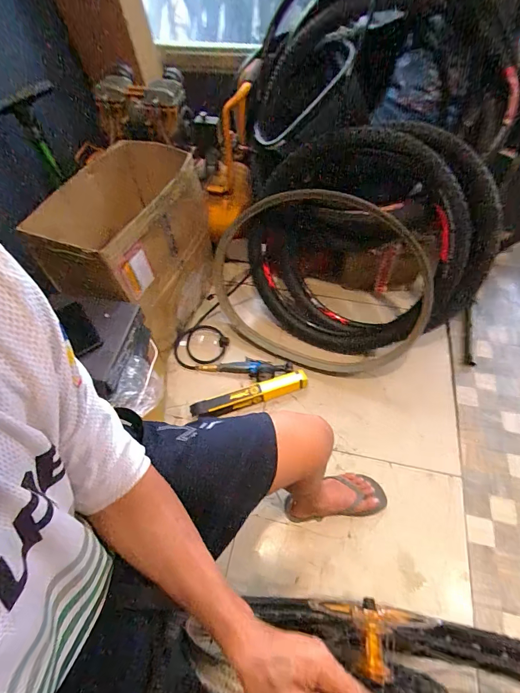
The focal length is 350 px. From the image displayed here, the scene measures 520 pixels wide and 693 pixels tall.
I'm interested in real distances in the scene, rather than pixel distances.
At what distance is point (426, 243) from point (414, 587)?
3.284 ft

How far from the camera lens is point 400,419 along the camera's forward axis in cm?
108.5

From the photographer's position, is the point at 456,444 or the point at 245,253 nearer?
the point at 456,444

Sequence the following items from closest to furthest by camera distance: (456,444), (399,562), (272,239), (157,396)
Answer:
(157,396) < (399,562) < (456,444) < (272,239)

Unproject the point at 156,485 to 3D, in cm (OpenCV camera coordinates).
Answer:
(-12.0, 16.1, 40.3)

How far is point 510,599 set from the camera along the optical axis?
84.7 cm

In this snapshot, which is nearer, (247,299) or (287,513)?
(287,513)

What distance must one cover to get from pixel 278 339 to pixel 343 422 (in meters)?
0.359

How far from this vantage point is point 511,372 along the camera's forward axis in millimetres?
1161

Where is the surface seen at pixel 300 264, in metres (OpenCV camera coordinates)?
(0.166, -0.336, 1.418)

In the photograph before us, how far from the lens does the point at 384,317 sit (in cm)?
134.8

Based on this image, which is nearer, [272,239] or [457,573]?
[457,573]

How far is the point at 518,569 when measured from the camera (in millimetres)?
883

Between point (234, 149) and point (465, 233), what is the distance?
0.797 metres

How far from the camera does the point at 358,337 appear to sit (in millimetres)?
1196

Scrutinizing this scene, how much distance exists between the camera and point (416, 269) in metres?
1.238

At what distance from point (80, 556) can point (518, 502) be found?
111.0 cm

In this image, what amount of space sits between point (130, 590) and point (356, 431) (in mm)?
796

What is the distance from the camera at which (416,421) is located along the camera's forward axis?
3.535 feet

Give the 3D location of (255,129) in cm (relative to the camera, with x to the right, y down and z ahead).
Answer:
(-1.2, -64.5, 103.6)

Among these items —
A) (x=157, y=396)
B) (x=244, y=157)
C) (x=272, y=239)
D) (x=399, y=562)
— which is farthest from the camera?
(x=272, y=239)

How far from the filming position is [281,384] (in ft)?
3.665

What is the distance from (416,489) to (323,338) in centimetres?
54.0
